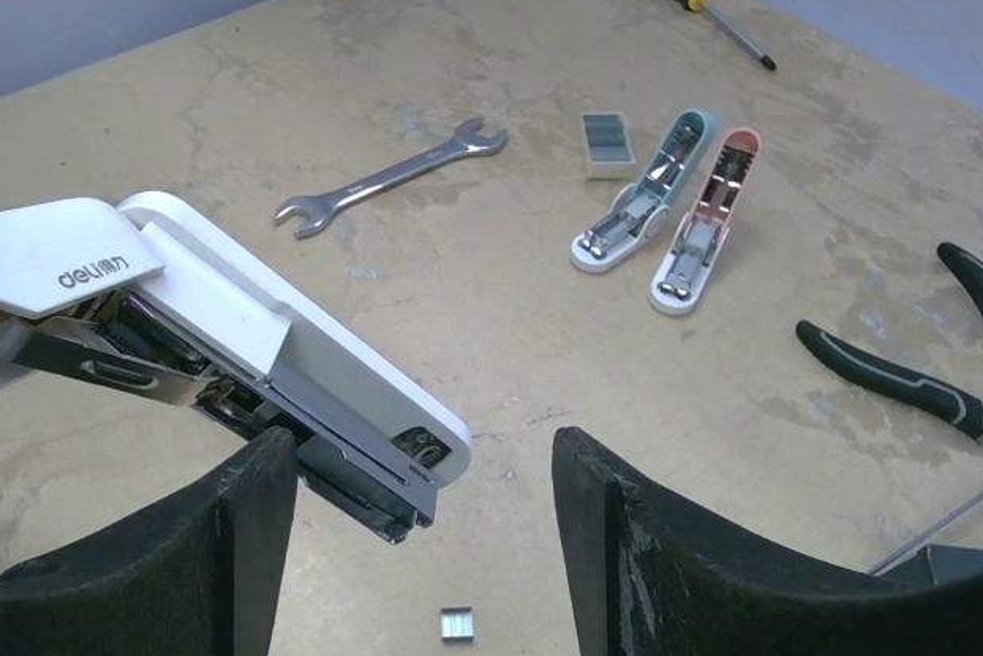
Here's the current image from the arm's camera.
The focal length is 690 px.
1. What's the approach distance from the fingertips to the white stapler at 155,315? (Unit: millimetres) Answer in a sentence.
The forward offset of the white stapler at 155,315 from the gripper's fingertips along the approach axis is 7mm.
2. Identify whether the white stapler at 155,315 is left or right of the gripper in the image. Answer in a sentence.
To reach the white stapler at 155,315, the hand has to go left.
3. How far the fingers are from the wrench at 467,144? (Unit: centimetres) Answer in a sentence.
The straight-line distance between the gripper tips and the wrench at 467,144 is 37.0cm.
